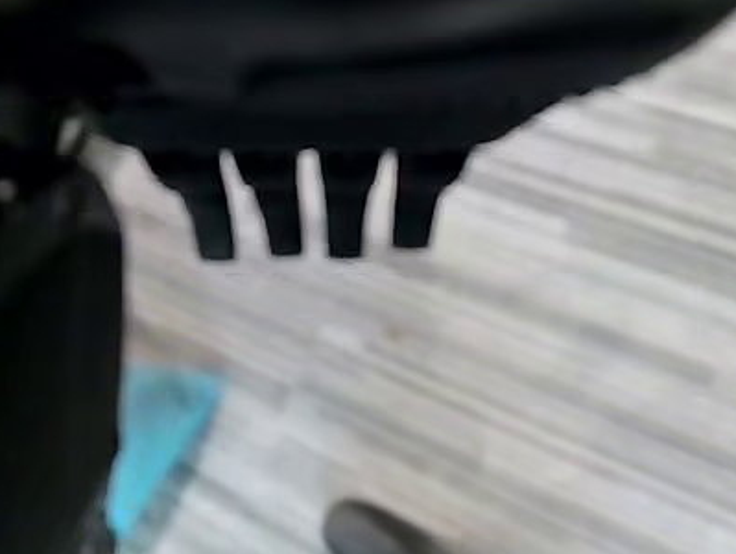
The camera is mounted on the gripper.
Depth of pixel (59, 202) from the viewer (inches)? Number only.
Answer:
3.1
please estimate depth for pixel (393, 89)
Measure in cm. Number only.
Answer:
6.7
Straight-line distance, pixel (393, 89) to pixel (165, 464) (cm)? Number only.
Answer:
60.4
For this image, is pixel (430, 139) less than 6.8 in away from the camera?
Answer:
yes
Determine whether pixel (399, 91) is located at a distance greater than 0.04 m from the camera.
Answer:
yes
